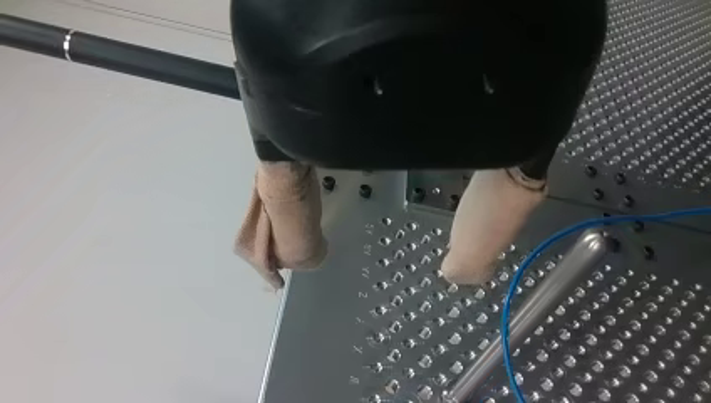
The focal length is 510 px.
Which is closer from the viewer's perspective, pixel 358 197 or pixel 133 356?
pixel 358 197

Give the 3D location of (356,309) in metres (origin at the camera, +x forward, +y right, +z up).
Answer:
(0.331, -0.003, -0.060)

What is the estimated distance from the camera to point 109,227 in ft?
3.719

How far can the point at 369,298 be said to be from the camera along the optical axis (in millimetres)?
340

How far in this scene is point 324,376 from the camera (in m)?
0.295

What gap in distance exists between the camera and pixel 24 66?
1.430 metres

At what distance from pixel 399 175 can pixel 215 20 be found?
5.198 feet

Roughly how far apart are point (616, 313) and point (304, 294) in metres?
0.229

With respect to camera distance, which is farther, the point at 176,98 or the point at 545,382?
the point at 176,98

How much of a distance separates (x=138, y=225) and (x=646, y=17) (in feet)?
3.427

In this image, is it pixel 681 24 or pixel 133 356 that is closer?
pixel 681 24

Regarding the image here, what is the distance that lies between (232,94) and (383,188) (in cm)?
21.5

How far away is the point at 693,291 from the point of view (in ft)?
1.334

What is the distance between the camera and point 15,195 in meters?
1.153

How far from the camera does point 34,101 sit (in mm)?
1355

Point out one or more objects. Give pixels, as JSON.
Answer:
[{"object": "blue cable", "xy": [512, 294]}]

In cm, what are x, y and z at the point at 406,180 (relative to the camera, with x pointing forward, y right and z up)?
(41.5, 3.7, 3.0)

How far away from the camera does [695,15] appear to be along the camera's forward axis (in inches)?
32.93
